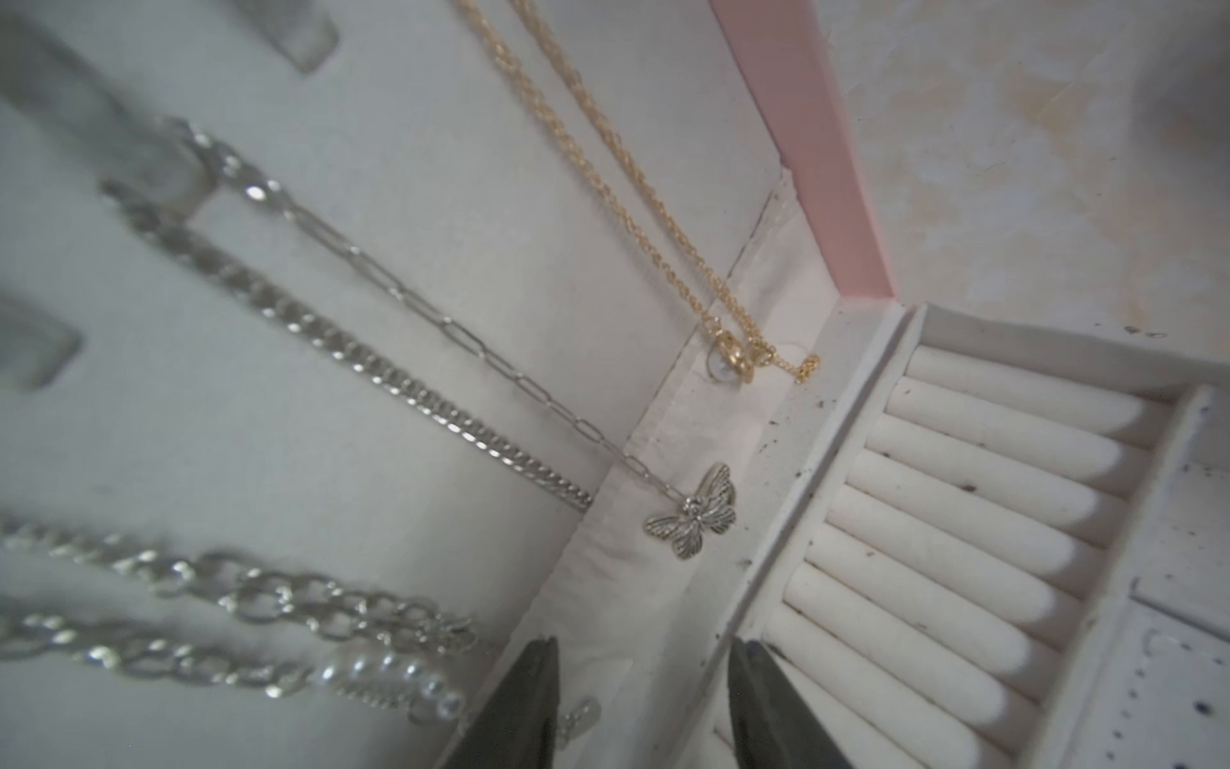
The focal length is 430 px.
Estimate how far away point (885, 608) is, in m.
0.116
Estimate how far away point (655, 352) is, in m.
0.104
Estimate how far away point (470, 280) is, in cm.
7.6
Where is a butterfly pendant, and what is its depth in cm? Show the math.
Location: (706, 514)
Endpoints: (667, 540), (733, 486)
Apparent span = √((733 − 667)² + (540 − 486)²) = 85 px
True span ≈ 2.5 cm
Distance = focal length × true span / apparent span = 430 × 2.5 / 85 = 12.6 cm
